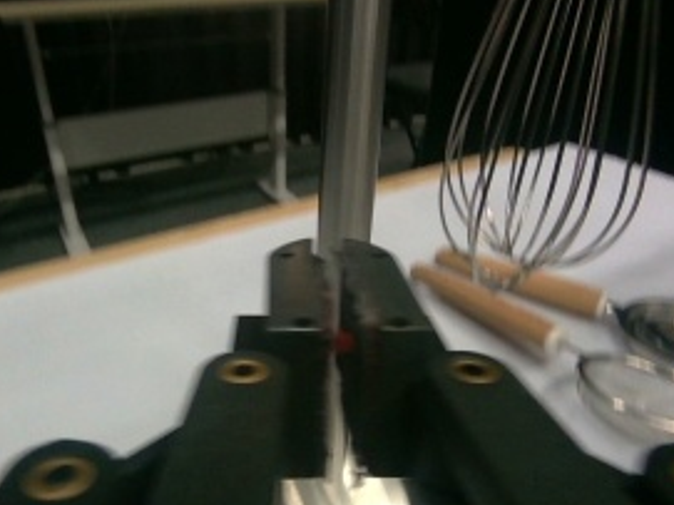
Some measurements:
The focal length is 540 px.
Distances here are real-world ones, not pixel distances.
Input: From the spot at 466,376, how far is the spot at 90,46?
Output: 1.91 metres
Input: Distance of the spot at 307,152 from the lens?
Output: 2.40 metres
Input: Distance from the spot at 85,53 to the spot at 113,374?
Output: 1.68 metres
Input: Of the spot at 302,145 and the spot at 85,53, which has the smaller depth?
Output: The spot at 85,53
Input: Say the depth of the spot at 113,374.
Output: 0.31 metres
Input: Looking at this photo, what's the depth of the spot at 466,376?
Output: 0.07 metres
